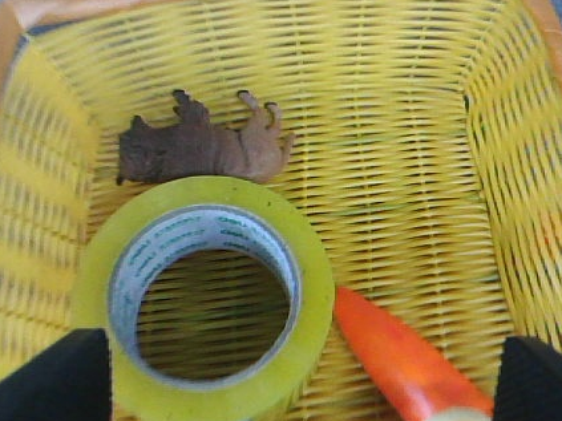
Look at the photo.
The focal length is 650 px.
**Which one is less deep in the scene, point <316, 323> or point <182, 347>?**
point <316, 323>

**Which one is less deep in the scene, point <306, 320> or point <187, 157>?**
point <306, 320>

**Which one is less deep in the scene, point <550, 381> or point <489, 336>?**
point <550, 381>

